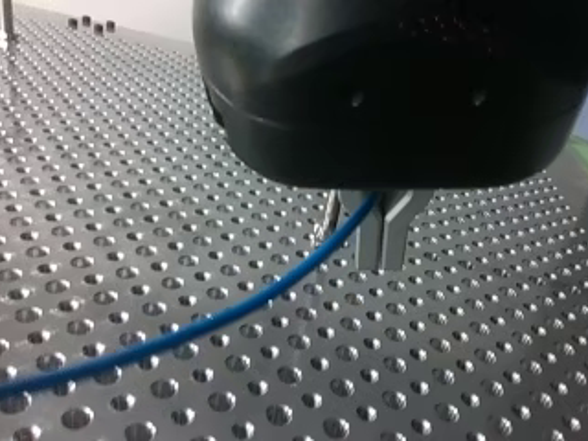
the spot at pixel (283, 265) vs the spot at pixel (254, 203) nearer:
the spot at pixel (283, 265)
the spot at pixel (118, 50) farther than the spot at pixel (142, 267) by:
0.335 meters
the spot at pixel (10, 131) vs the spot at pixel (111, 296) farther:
the spot at pixel (10, 131)
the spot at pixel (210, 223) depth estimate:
0.304 meters
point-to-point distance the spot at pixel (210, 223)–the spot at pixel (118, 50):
0.360 meters
